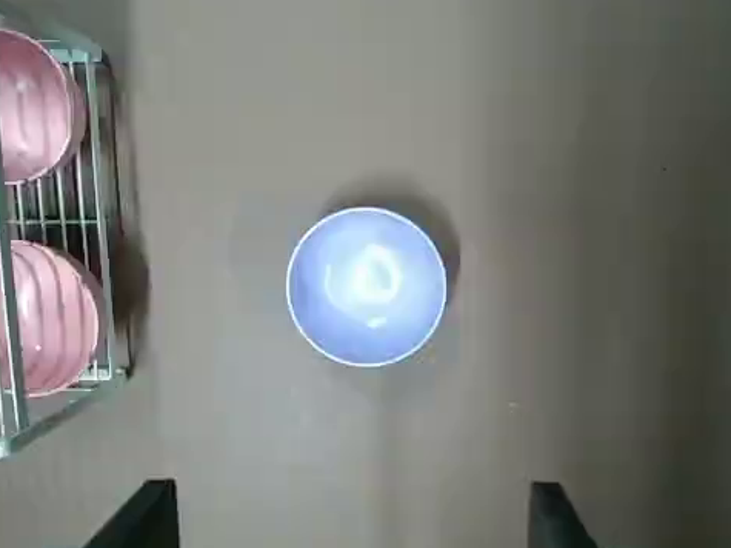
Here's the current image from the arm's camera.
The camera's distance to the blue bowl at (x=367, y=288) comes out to 0.551 m.
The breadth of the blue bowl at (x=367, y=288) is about 0.138 m.
